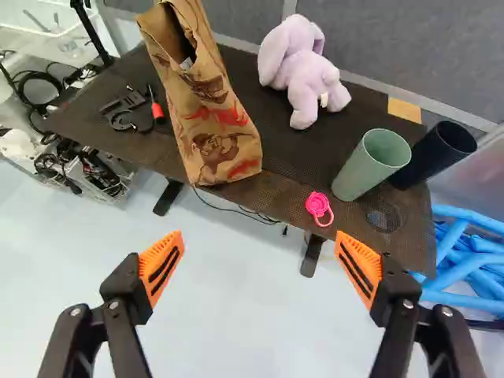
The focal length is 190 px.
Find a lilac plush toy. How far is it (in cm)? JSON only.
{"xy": [304, 66], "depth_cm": 51.7}
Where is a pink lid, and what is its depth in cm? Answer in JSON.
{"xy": [317, 205], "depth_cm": 45.6}
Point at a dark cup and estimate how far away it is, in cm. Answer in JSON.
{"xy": [433, 153], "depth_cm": 40.1}
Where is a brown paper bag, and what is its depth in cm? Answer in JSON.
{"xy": [216, 117], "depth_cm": 27.4}
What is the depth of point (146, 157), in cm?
49.3
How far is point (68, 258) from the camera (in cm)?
94.5
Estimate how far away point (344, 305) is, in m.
0.966
